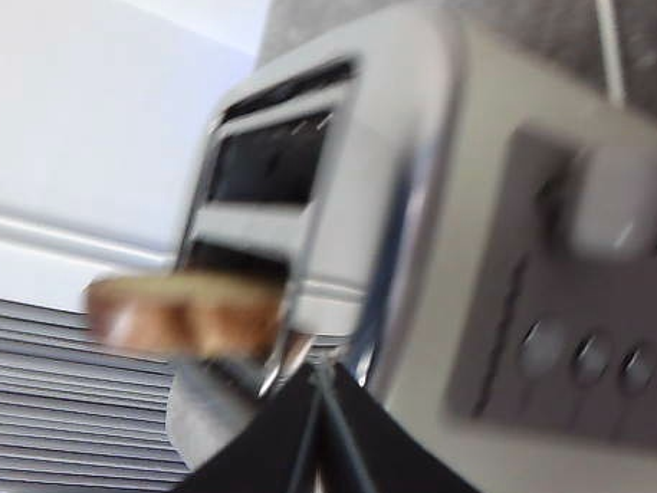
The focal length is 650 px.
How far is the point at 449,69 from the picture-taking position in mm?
185

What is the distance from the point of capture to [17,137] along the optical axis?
1234 millimetres

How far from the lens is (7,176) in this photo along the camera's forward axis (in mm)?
1235

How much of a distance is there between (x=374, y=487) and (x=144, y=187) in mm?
1292

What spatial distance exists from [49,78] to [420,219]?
4.072ft

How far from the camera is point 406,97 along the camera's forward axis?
197 mm

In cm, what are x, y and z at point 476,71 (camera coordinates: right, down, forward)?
(4.1, -4.8, 17.9)

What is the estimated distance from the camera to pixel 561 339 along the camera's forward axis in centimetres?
19.1

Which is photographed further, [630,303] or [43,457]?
[43,457]

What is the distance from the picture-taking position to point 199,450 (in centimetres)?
25.9

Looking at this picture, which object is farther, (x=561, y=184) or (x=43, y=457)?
(x=43, y=457)

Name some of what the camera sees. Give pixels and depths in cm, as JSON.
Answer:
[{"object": "lever", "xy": [610, 200], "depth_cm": 17.5}]

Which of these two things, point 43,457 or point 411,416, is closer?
point 411,416

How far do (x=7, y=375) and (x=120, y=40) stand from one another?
0.685 m

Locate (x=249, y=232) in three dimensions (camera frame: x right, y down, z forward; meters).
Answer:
(-0.034, -0.006, 0.279)

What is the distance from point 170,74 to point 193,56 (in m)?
0.059

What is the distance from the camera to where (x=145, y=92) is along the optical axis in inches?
51.08

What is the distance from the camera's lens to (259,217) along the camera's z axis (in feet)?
0.899
